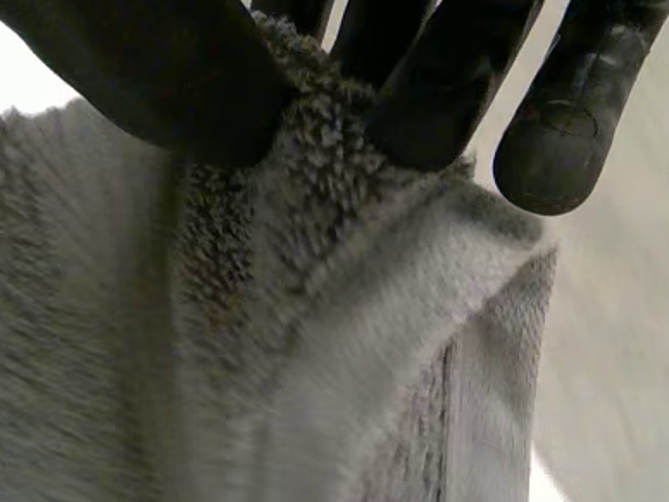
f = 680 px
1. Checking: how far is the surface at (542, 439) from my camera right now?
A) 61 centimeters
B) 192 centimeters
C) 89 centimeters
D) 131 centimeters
A
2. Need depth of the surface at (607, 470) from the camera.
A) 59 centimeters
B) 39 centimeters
A
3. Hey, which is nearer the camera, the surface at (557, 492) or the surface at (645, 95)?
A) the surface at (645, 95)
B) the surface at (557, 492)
A
